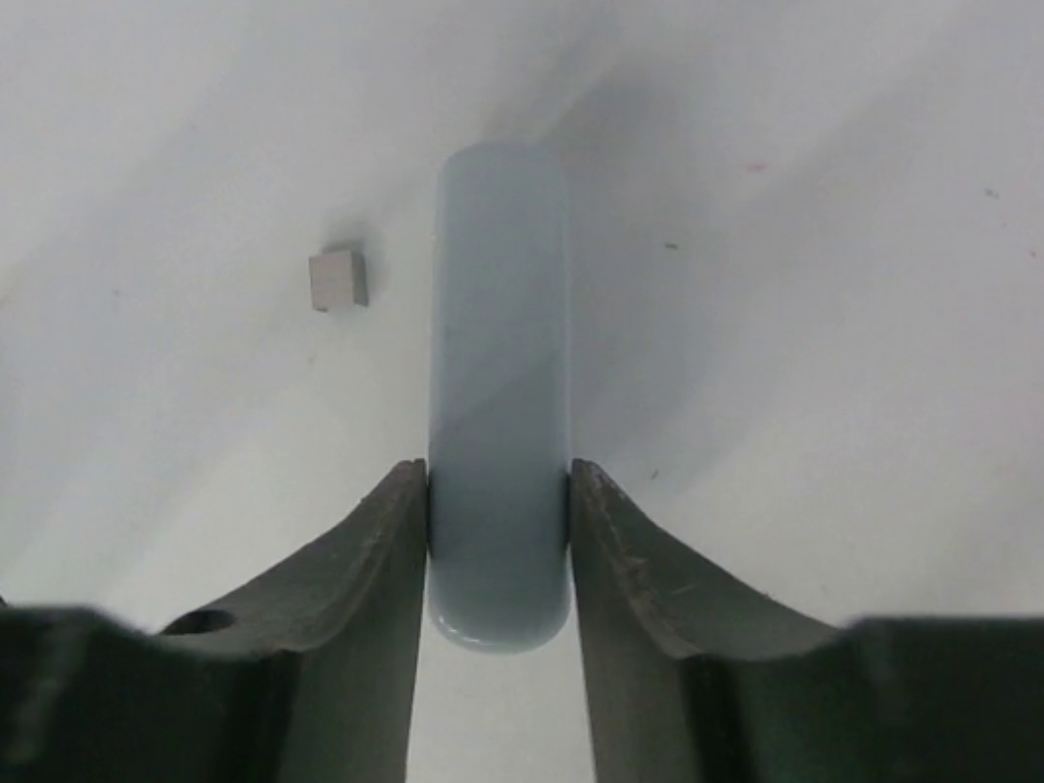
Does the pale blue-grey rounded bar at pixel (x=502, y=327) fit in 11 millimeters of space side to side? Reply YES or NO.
NO
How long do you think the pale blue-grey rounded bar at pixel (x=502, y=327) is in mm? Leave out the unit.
98
